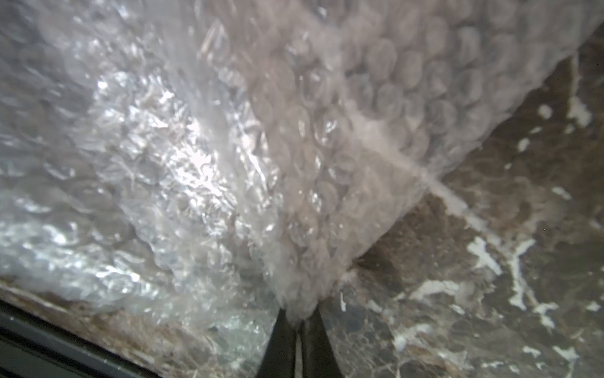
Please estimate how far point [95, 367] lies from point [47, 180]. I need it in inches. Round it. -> roughly 4 inches
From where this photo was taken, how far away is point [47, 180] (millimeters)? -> roughly 76 millimeters
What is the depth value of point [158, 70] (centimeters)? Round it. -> roughly 7 centimeters
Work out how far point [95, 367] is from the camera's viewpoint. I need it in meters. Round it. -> roughly 0.11 meters
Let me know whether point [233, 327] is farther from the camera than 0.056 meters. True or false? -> true
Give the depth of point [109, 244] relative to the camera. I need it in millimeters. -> roughly 85 millimeters
